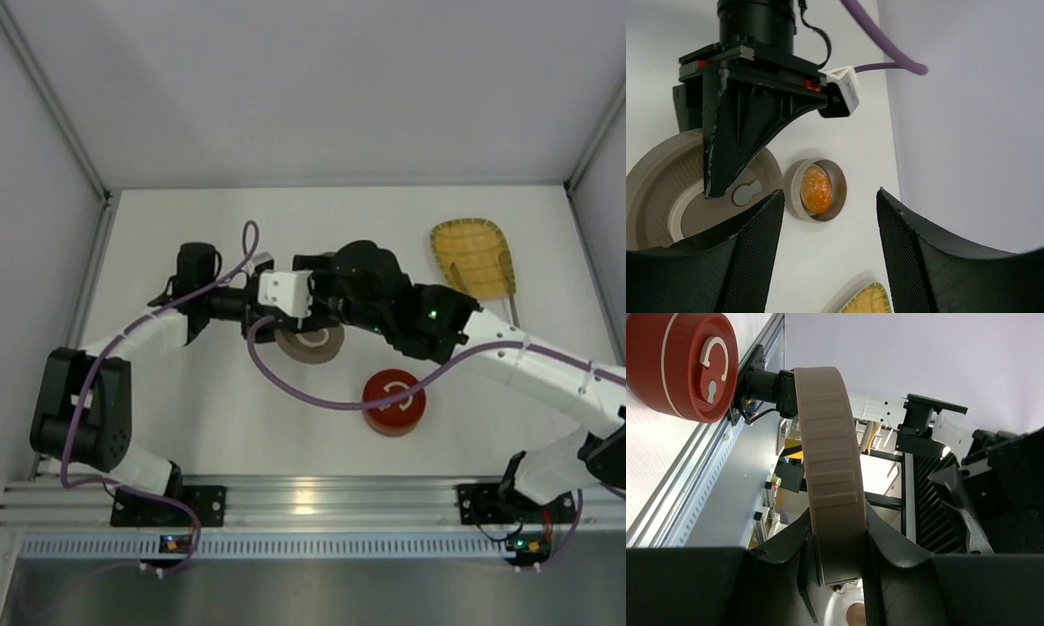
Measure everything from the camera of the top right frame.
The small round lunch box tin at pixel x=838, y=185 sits 0.48 metres from the camera.
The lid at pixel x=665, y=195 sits 0.16 metres from the camera.
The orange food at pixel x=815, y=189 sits 0.44 metres from the camera.
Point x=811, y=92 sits 0.21 metres from the camera.
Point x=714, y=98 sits 0.15 metres from the camera.
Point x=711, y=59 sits 0.16 metres from the camera.
